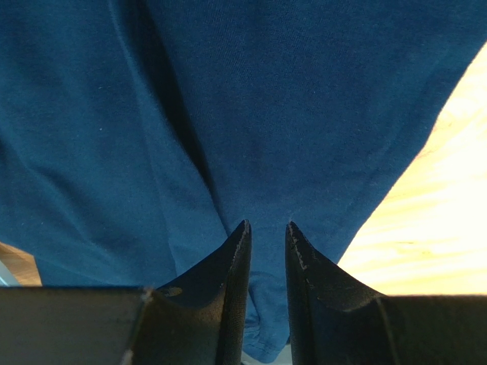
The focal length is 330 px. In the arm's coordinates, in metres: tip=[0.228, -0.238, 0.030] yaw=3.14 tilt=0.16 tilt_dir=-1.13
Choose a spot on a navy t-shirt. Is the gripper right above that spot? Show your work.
Navy t-shirt: pixel (283, 98)
Going straight down, the gripper lands at: (270, 198)
Gap right in the picture: about 0.005 m
Gap up in the picture: about 0.053 m
Picture right, in the arm's axes = (cos(yaw), sin(yaw)) = (cos(3.14), sin(3.14)) = (-1.000, 0.002)
Picture up, in the arm's axes = (-sin(yaw), cos(yaw)) = (-0.002, -1.000)
Move = gap right * picture right + gap up * picture up = 0.005 * (-1.000, 0.002) + 0.053 * (-0.002, -1.000) = (-0.005, -0.053) m
Target = tip + move = (0.228, -0.238) + (-0.005, -0.053) = (0.223, -0.291) m
Length of the move = sqrt((-0.005)^2 + (-0.053)^2) = 0.053 m
Lined up (within 0.02 m)? 0.053 >= 0.02, so no
